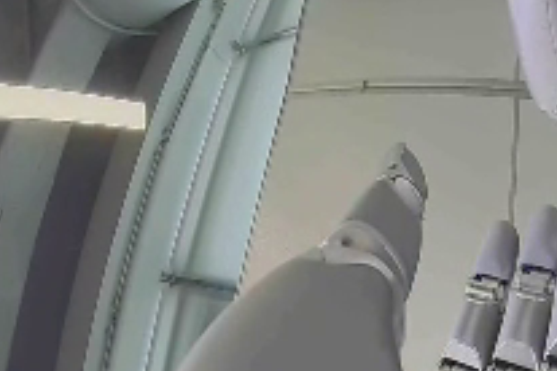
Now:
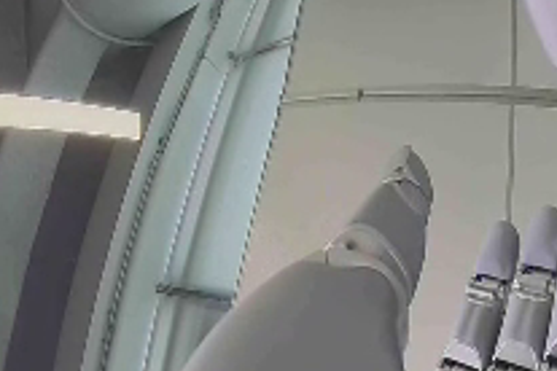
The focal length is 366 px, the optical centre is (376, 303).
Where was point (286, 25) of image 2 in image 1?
[292, 14]
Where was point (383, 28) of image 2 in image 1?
[388, 19]
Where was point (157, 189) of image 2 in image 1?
[161, 179]
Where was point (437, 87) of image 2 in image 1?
[441, 79]
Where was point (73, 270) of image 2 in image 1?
[78, 259]
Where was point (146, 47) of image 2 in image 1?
[150, 36]
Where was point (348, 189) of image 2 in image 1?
[352, 180]
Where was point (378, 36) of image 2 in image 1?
[383, 27]
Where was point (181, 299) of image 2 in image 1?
[184, 289]
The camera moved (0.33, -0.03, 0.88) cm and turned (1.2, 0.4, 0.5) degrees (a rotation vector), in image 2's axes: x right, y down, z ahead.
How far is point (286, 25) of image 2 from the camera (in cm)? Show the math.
Same point in image 1: (292, 14)
Lens distortion: too large to triangulate
Depth by eye ≈ 197.0 cm
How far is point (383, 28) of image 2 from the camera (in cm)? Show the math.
Same point in image 1: (388, 19)
Lens distortion: too large to triangulate
Depth by eye ≈ 120.0 cm
